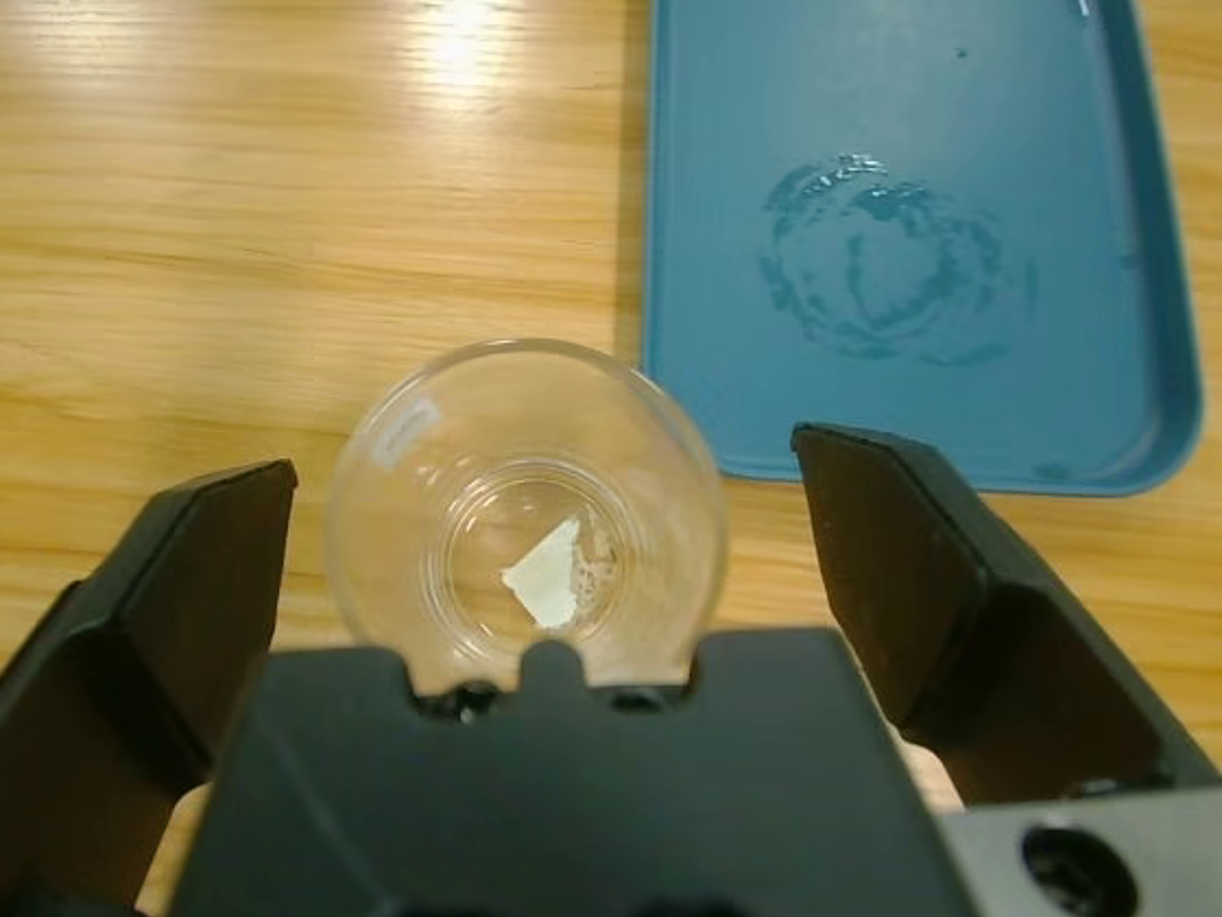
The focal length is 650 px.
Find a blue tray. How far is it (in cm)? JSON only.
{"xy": [913, 228], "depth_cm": 21.2}
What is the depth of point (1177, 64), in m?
0.22
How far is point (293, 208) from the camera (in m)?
0.22
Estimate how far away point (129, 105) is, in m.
0.23
